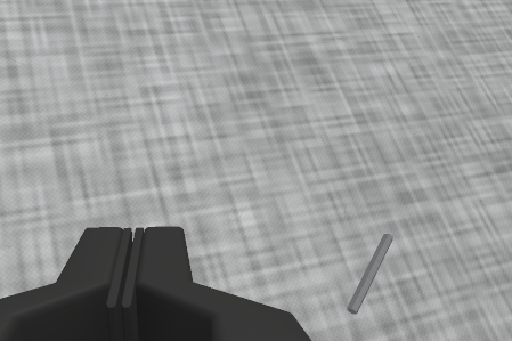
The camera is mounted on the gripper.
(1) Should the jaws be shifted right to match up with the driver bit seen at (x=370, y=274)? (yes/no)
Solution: Yes
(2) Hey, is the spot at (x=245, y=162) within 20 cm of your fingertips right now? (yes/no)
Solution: Yes
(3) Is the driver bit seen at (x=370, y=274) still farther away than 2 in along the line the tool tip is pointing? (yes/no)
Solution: Yes
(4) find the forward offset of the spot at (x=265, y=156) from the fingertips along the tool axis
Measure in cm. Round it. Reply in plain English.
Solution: To be level with the spot at (x=265, y=156), the gripper must still advance 13 cm.
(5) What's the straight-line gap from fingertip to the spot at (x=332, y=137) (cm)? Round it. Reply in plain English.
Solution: The spot at (x=332, y=137) sits 17 cm from the gripper's fingertips.
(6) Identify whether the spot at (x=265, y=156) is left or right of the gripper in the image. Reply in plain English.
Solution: Relative to my fingers, the spot at (x=265, y=156) is on my right.
